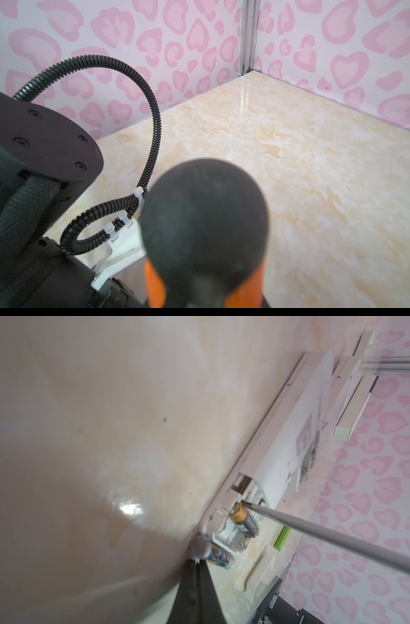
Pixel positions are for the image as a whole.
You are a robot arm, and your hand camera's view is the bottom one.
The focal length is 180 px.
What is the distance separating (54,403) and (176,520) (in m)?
0.06

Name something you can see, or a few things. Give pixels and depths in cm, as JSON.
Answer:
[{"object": "dark gold-banded battery", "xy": [217, 555], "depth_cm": 9.0}]

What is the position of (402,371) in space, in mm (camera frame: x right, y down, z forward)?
(665, -310, 637)

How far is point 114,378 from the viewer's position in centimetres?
3.9

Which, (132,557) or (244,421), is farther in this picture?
(244,421)

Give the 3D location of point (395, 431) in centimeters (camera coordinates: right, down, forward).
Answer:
(64.4, -12.1, 63.7)

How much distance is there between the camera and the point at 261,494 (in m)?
0.10

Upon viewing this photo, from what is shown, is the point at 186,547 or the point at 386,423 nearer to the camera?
the point at 186,547

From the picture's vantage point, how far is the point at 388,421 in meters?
0.65

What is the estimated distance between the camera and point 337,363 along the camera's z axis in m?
0.19

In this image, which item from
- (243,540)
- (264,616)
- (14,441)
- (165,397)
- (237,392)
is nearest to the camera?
(14,441)

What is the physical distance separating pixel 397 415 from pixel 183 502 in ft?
2.91

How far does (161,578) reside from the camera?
81mm

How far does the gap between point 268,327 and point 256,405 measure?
0.03 meters

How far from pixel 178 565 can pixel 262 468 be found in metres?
0.06

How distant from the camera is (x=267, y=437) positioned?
0.10 meters

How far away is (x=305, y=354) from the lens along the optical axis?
0.12 meters

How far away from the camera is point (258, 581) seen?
219 millimetres
